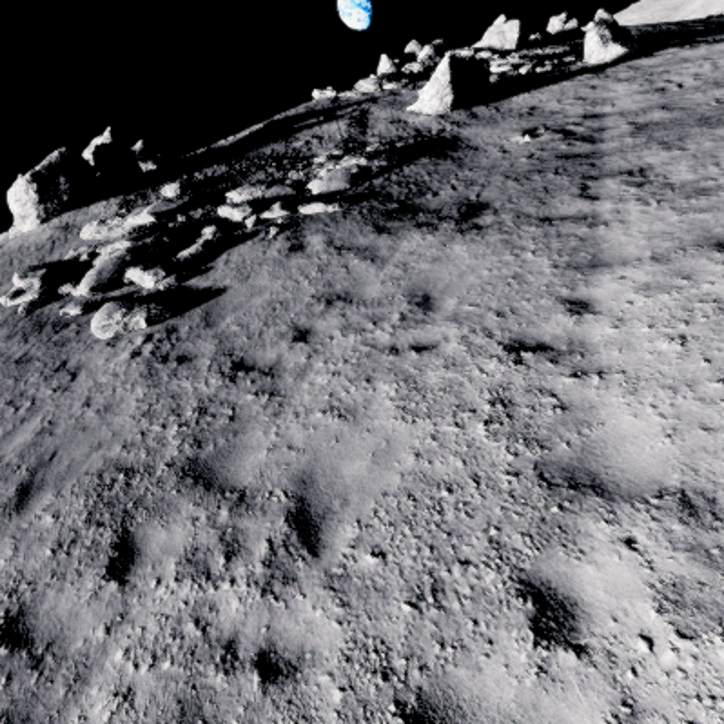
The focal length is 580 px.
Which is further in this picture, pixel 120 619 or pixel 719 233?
pixel 719 233

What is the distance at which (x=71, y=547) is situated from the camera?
645 centimetres

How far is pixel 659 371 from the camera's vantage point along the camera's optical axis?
219 inches

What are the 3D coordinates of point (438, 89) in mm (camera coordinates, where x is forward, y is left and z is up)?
(20479, -2836, 10145)

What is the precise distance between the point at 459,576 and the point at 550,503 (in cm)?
94

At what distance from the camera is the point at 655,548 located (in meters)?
4.12

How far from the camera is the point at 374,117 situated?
73.8 feet

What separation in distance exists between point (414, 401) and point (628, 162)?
790cm

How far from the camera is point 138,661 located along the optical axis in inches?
197

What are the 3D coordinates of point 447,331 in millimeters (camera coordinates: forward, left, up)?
(7737, -1137, 446)

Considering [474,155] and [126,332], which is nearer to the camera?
[126,332]

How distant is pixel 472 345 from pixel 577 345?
1.27m

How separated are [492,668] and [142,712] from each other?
2.60 meters

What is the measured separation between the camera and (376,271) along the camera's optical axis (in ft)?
34.4

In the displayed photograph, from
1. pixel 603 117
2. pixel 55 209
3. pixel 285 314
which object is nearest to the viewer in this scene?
pixel 285 314

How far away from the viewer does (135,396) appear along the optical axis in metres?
8.93

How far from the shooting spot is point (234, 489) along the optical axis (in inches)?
255

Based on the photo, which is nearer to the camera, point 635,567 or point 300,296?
point 635,567

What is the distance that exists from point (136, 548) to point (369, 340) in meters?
3.89

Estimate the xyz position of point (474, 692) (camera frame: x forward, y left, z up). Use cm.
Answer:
(385, -69, -200)

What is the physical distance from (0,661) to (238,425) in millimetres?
3178

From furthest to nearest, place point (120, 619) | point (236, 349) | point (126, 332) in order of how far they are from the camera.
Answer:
point (126, 332) → point (236, 349) → point (120, 619)

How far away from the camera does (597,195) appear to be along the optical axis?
33.8 feet
